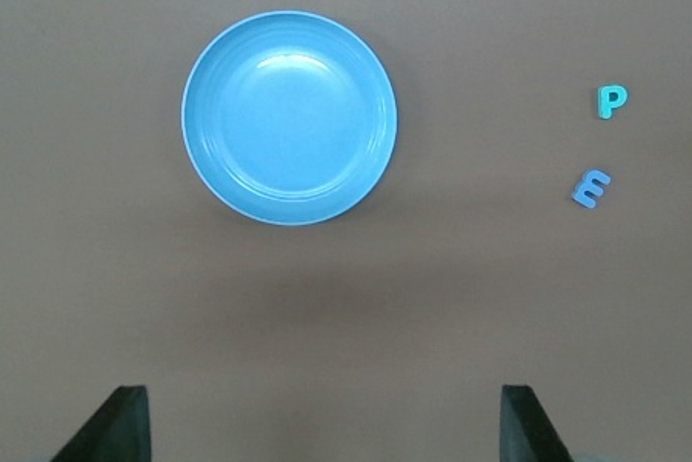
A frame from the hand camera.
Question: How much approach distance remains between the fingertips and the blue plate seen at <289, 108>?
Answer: 41.1 cm.

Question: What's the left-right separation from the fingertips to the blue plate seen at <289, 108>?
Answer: Left: 6.1 cm.

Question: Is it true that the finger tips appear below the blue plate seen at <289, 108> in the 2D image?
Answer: Yes.

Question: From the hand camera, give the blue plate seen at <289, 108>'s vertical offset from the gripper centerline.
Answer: Up: 8.8 cm.

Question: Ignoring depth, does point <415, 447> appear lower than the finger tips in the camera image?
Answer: Yes.

